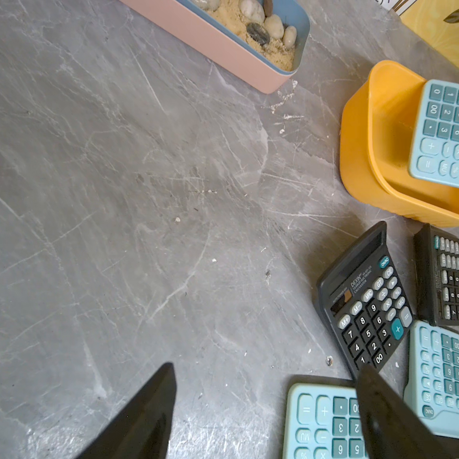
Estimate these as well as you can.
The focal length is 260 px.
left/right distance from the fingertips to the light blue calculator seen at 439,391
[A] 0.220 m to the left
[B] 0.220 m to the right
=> B
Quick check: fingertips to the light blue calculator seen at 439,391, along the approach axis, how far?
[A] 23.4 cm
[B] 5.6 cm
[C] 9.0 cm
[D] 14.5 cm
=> D
